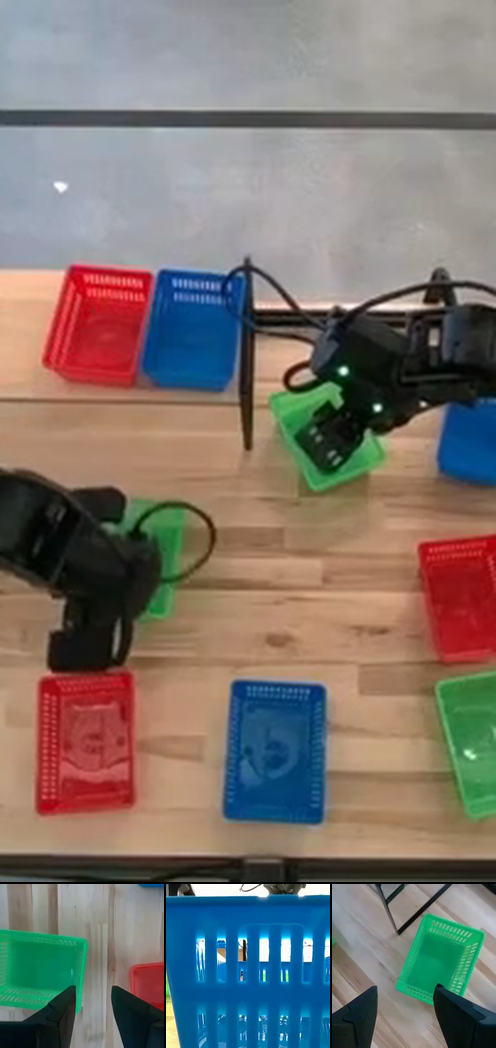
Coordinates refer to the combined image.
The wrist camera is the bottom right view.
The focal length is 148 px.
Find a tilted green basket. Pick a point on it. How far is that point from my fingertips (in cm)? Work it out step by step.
Where the fingertips would meet: pixel (407, 991), depth ≈ 10.9 cm
Tilted green basket: pixel (440, 959), depth ≈ 31.8 cm
Ahead = object depth - fingertip depth = 31.8 - 10.9 = 20.9 cm
Right of the fingertips ≈ 9.1 cm
Down from the fingertips ≈ -3.4 cm
Total distance = √(ahead² + right² + down²) = √(20.9² + 9.1² + (-3.4)²) = 23.0 cm
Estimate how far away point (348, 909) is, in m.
0.36
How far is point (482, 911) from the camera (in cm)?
31.7
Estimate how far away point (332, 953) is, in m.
0.35
